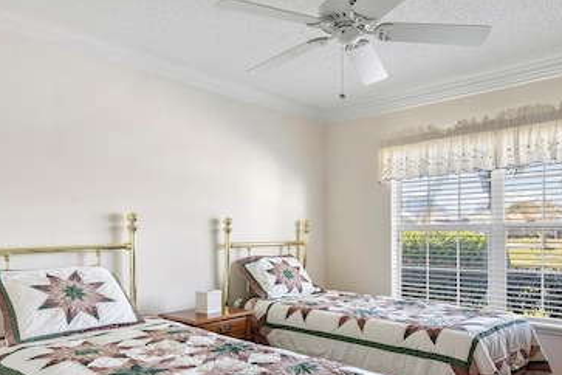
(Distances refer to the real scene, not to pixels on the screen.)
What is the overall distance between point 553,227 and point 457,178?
2.86 feet

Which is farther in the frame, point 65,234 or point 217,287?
point 217,287

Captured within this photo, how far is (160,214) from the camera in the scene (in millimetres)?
3475

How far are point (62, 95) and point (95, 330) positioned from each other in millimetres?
1502

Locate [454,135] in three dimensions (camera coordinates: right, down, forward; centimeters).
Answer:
(147, -43, 387)

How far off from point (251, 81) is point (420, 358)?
8.51ft

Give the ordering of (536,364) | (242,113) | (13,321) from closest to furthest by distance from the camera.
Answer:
1. (13,321)
2. (536,364)
3. (242,113)

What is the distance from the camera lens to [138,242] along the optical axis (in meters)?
3.32

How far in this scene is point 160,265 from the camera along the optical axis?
343cm

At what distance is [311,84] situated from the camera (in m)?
4.01

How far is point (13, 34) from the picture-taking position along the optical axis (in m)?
2.87

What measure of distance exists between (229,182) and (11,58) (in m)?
1.74

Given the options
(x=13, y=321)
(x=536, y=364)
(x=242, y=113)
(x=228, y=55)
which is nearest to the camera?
(x=13, y=321)

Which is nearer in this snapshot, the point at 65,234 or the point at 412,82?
the point at 65,234

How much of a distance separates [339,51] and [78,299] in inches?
90.4

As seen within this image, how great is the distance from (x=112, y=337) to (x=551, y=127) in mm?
3260

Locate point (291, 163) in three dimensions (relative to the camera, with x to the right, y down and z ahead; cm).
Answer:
(12, -22, 454)

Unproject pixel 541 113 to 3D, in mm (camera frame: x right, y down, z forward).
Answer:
(1947, -539, 3403)

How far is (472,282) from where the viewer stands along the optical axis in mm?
3739

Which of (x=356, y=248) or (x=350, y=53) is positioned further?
(x=356, y=248)

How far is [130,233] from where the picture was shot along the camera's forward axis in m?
3.25

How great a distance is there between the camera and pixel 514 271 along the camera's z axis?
3.52 m

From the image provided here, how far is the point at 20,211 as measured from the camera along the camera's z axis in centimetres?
279
